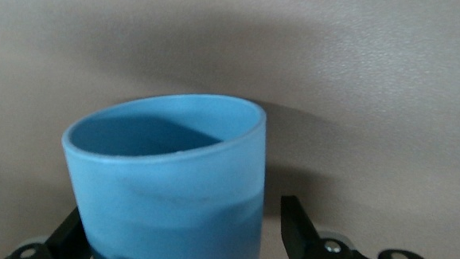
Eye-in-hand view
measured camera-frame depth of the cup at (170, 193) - 9.7 cm.
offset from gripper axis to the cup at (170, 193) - Left 0.3 cm, up 3.4 cm.
